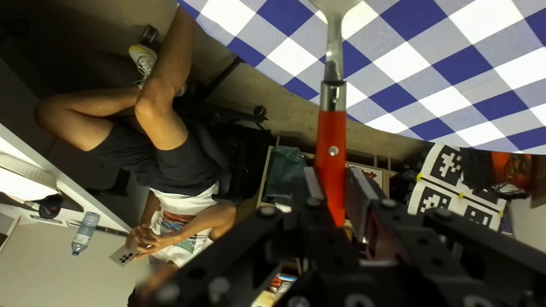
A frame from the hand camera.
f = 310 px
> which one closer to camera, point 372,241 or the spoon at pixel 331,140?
Point 372,241 is in front.
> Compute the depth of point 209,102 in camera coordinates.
Looks like 148.2 cm.
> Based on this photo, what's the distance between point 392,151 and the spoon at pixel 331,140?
About 147.3 cm, straight-line.
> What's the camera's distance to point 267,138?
Somewhere near 157.0 cm.
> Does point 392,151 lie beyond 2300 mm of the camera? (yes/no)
No
